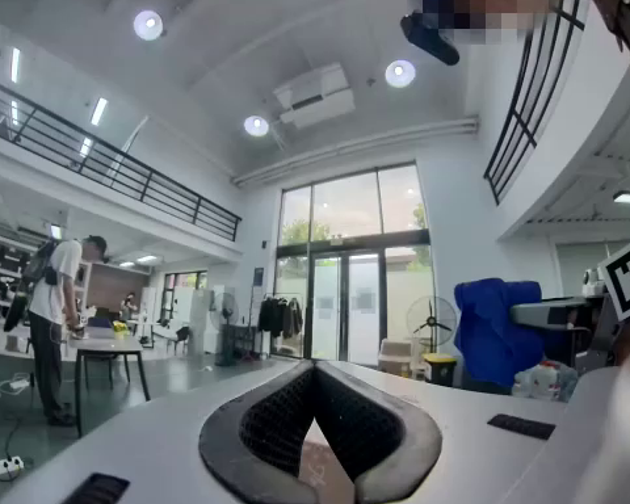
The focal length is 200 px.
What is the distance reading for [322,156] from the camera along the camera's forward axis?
4.500 m

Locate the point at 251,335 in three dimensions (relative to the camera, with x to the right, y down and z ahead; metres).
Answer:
(-1.403, 1.832, 4.055)

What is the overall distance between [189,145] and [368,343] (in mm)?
5876

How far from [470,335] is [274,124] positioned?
201.50 inches

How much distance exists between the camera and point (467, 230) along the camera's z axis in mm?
3100

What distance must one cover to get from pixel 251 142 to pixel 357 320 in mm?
5400

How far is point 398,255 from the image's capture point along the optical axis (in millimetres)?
3782

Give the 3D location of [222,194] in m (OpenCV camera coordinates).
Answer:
(-2.440, -1.542, 4.943)

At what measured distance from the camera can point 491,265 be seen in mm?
2767

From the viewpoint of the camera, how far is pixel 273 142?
5.199m

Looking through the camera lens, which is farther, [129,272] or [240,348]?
[129,272]

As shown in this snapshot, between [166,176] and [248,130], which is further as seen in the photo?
[248,130]

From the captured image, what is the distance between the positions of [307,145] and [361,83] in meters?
1.961

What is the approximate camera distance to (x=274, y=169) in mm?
4966

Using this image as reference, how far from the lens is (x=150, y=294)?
5.072 m

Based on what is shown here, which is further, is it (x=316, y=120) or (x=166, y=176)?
(x=316, y=120)

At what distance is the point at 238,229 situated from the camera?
17.477 feet

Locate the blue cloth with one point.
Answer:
(499, 331)
